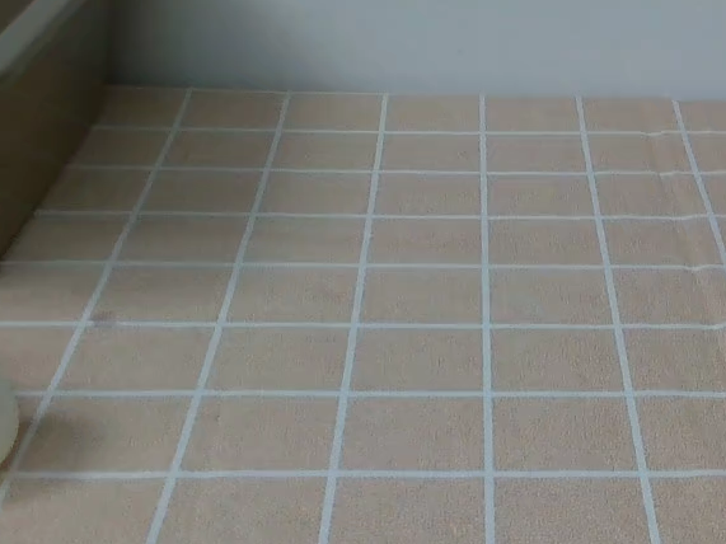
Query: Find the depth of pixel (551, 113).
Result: 558 millimeters.
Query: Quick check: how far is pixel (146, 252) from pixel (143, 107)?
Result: 133 millimeters.
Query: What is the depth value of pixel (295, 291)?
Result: 438 millimeters.
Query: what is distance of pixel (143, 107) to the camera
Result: 577 millimeters.
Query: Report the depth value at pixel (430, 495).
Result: 343 millimeters.
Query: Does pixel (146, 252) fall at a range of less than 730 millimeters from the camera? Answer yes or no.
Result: Yes.
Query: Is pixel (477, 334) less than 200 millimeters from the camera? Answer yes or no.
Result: No.
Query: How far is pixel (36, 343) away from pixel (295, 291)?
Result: 91 millimeters.
